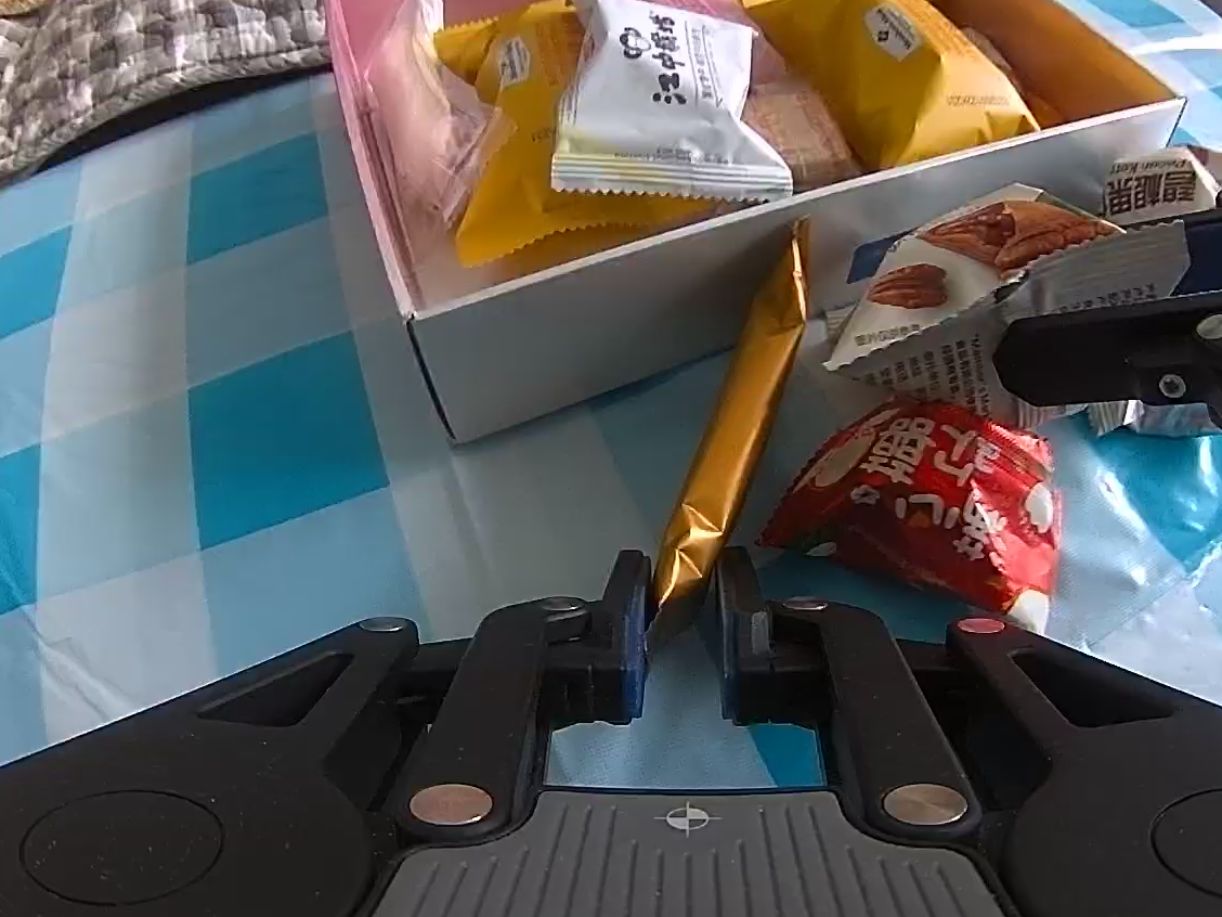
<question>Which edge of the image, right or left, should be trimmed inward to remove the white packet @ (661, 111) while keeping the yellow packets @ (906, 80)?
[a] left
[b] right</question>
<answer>[a]</answer>
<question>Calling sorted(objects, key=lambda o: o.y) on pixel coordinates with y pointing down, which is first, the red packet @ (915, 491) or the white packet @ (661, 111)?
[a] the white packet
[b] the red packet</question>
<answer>[a]</answer>
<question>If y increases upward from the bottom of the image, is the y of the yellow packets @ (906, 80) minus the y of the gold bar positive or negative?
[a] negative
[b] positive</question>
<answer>[b]</answer>
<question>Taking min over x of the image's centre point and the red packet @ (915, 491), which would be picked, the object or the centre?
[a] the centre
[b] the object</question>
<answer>[a]</answer>
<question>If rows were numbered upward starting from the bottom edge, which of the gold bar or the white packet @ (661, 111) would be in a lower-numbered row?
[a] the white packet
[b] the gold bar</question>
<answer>[b]</answer>
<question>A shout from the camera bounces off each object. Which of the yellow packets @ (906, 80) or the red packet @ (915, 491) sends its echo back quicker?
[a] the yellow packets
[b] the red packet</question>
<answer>[b]</answer>
